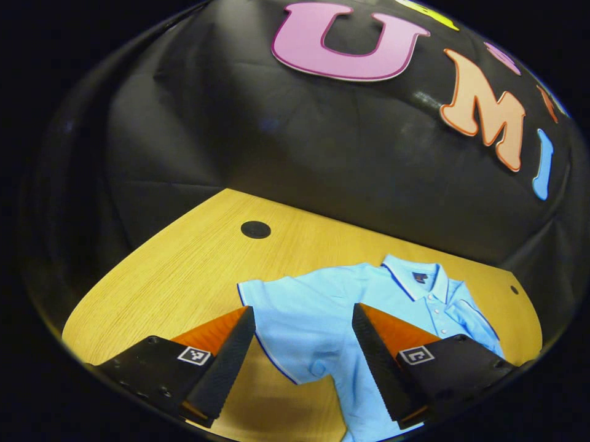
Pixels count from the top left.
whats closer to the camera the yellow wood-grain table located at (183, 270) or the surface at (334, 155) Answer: The yellow wood-grain table located at (183, 270).
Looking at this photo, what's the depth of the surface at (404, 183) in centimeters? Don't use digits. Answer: Thirty-six centimetres.
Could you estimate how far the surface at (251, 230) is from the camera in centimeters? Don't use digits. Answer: Thirty-four centimetres.
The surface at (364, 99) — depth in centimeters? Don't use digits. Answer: Twenty-eight centimetres.
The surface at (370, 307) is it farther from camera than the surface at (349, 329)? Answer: No.
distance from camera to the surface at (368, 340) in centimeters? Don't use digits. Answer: Ten centimetres.
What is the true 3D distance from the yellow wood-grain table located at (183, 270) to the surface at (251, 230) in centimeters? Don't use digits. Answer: Fifteen centimetres.
